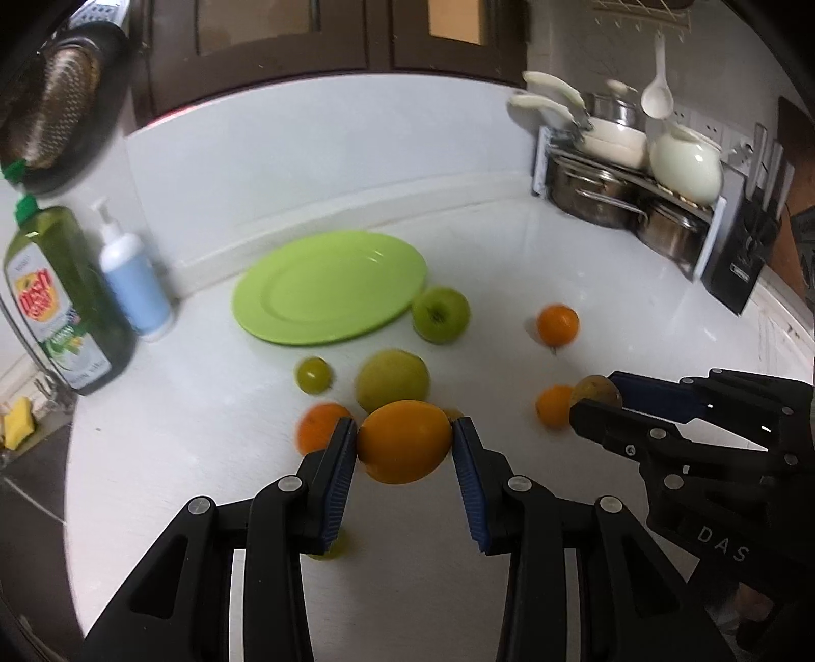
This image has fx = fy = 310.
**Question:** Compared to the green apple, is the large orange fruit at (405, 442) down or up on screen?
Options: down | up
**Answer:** down

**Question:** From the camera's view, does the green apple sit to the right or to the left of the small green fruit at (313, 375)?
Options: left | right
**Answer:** right

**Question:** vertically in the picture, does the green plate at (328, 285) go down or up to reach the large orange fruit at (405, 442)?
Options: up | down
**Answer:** down

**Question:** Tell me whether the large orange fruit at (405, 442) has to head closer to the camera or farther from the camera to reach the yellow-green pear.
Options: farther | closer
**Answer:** farther

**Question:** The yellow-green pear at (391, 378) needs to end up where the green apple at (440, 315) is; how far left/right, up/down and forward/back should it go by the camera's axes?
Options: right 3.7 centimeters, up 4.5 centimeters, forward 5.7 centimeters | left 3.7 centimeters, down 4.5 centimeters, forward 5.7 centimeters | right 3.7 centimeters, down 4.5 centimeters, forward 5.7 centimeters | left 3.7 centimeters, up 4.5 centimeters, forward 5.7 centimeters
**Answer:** right 3.7 centimeters, up 4.5 centimeters, forward 5.7 centimeters

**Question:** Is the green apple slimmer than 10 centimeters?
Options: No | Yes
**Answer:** Yes

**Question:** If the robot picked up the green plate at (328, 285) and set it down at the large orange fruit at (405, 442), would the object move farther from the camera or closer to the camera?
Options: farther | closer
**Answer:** closer

